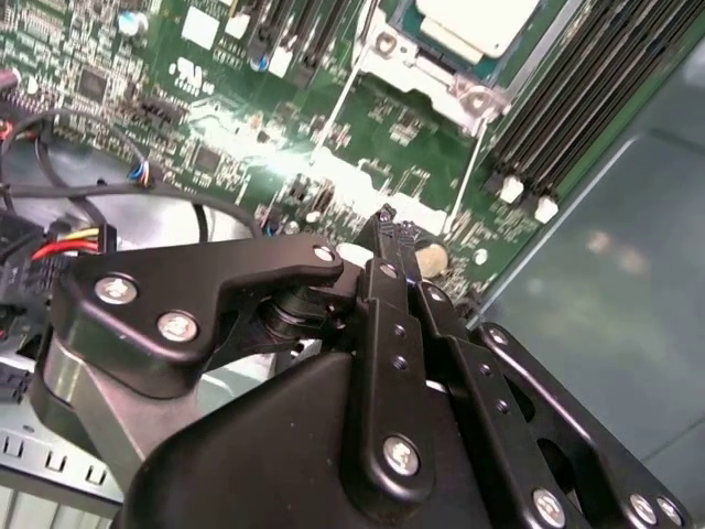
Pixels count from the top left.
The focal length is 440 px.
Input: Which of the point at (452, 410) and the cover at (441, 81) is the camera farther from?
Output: cover at (441, 81)
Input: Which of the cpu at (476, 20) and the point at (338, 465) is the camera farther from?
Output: cpu at (476, 20)
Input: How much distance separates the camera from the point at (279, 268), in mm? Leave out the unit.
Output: 102
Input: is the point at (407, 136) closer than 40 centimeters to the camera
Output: yes
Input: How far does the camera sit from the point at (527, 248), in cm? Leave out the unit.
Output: 22.7
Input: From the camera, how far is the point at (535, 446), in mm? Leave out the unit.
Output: 81
